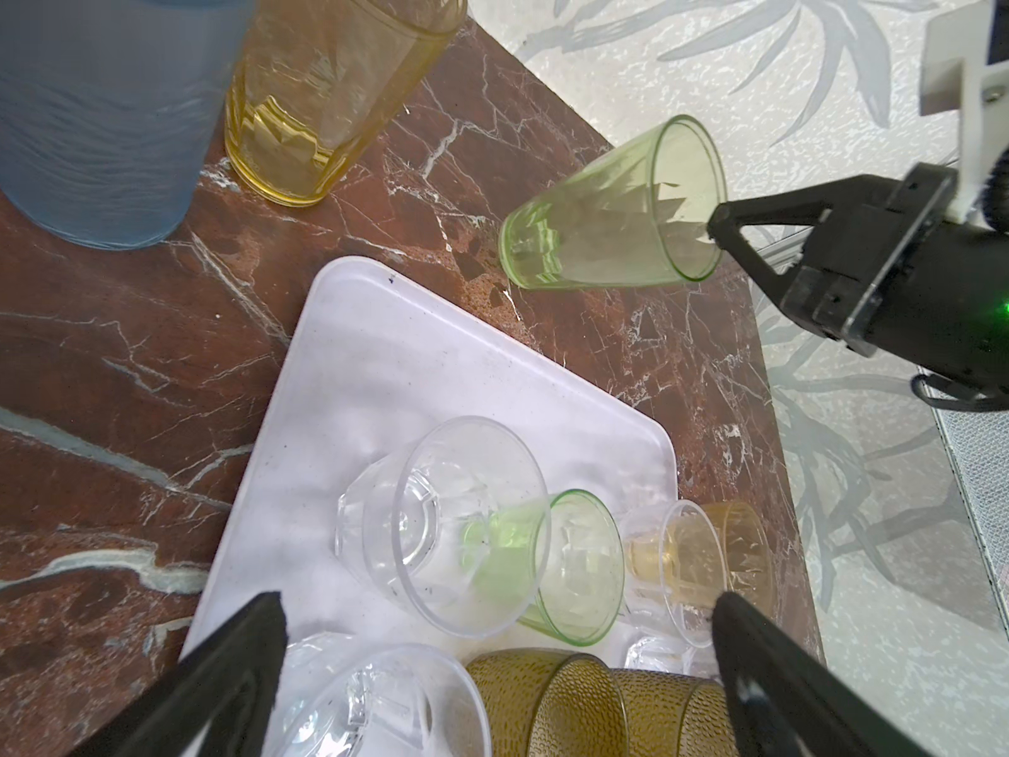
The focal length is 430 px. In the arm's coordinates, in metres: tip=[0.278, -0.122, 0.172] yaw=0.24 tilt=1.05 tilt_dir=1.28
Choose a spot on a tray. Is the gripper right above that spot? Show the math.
Tray: at (397, 364)
Where the gripper would land: (288, 585)
Gap right in the picture ≈ 0.045 m
Gap up in the picture ≈ 0.121 m
Picture right, in the arm's axes = (cos(yaw), sin(yaw)) = (cos(0.24), sin(0.24)) = (0.971, 0.238)
Picture up, in the arm's axes = (-sin(yaw), cos(yaw)) = (-0.238, 0.971)
Move = gap right × picture right + gap up × picture up = 0.045 × (0.971, 0.238) + 0.121 × (-0.238, 0.971) = (0.015, 0.128) m
New position = tip + move = (0.278, -0.122) + (0.015, 0.128) = (0.293, 0.006) m
Length of the move = √(0.015² + 0.128²) = 0.129 m
Lined up (within 0.02 m)? 0.129 ≥ 0.02, so no
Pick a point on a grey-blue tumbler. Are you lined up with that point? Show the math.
Grey-blue tumbler: at (86, 88)
Where the gripper would land: (288, 585)
Gap right in the picture ≈ -0.104 m
Gap up in the picture ≈ 0.127 m
Picture right, in the arm's axes = (cos(yaw), sin(yaw)) = (cos(0.24), sin(0.24)) = (0.971, 0.238)
Picture up, in the arm's axes = (-sin(yaw), cos(yaw)) = (-0.238, 0.971)
Move = gap right × picture right + gap up × picture up = -0.104 × (0.971, 0.238) + 0.127 × (-0.238, 0.971) = (-0.131, 0.099) m
New position = tip + move = (0.278, -0.122) + (-0.131, 0.099) = (0.147, -0.023) m
Length of the move = √((-0.131)² + 0.099²) = 0.164 m
Lined up (within 0.02 m)? 0.164 ≥ 0.02, so no
